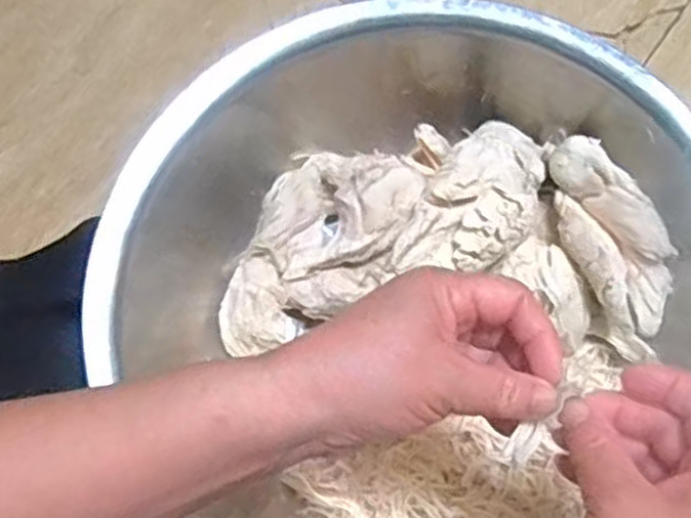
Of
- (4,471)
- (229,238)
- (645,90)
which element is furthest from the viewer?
(229,238)

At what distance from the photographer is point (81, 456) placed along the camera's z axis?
30.1cm

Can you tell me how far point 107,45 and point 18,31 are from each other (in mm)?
103

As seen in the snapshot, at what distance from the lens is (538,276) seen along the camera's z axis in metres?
0.50

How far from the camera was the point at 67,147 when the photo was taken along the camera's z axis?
898 millimetres

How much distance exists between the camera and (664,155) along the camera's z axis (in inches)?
18.89

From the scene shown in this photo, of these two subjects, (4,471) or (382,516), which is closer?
(4,471)

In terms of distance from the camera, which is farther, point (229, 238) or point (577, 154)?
point (229, 238)

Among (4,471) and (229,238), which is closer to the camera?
(4,471)

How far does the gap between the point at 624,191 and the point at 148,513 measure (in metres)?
0.33

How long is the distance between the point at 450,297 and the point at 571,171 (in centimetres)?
21.7

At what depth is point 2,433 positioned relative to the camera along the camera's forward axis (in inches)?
12.07

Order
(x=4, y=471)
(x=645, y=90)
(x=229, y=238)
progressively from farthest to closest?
(x=229, y=238), (x=645, y=90), (x=4, y=471)

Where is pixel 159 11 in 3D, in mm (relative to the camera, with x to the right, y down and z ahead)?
(-206, -278, 922)

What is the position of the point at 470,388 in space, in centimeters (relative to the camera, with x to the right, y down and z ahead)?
(5.0, 5.2, 30.6)

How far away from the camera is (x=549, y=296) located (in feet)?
1.64

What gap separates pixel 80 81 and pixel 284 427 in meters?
0.72

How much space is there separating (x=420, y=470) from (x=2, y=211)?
60.0cm

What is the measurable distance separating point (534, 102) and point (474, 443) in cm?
24.6

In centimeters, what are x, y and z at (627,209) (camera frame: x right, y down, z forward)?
(17.7, -3.0, 47.8)

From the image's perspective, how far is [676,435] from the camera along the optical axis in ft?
1.00

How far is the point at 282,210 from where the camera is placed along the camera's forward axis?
1.699 ft

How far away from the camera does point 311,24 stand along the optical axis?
1.601 feet
